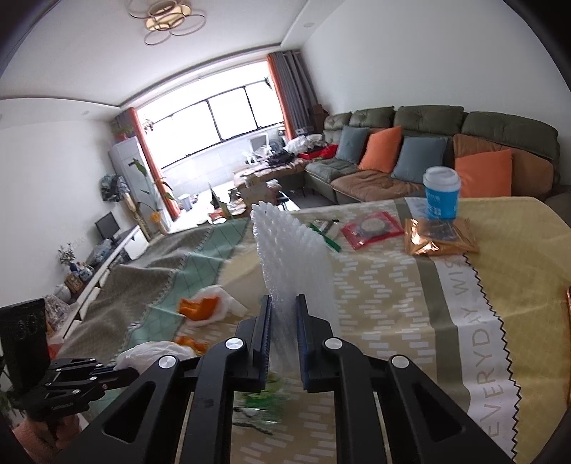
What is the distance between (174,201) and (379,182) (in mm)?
3477

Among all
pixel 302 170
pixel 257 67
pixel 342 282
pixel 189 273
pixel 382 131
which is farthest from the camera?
pixel 257 67

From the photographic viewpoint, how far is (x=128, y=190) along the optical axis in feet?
8.674

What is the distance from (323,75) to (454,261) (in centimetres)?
354.8

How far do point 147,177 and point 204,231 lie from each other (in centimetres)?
335.0

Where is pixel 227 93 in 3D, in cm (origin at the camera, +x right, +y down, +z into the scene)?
(-124.6, -351.0, 403.5)

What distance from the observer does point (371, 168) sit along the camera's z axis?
161.8 cm

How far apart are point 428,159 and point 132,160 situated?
376.1 centimetres

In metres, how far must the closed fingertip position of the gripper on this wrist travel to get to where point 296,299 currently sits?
0.012

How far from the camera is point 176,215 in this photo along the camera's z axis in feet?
11.922

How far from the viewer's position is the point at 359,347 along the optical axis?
15.9cm

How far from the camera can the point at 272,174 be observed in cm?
224.4

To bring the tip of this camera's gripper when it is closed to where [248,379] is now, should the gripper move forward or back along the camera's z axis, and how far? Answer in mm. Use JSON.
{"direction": "back", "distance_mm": 64}

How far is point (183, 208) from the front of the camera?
3.858 metres

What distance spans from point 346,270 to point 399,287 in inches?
2.68

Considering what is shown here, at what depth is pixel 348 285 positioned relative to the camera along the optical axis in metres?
0.232

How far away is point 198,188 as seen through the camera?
466.2 centimetres

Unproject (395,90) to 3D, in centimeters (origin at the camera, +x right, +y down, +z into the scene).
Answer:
(107.8, -148.1, 148.3)

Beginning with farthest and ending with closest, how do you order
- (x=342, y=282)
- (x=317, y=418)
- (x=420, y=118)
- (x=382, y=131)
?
1. (x=382, y=131)
2. (x=420, y=118)
3. (x=342, y=282)
4. (x=317, y=418)

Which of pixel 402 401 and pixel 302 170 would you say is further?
pixel 302 170

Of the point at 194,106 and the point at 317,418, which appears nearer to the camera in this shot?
the point at 317,418

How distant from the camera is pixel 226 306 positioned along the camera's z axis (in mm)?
224

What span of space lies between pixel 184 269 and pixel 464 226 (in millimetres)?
448

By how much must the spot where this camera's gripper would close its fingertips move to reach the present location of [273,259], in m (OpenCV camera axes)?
(-0.006, -0.029, 0.001)

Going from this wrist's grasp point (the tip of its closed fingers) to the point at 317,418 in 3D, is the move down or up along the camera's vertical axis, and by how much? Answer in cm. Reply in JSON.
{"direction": "down", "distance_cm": 8.7}

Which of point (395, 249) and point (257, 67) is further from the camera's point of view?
point (257, 67)

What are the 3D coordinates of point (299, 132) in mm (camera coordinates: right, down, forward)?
(301, -1888, 3283)
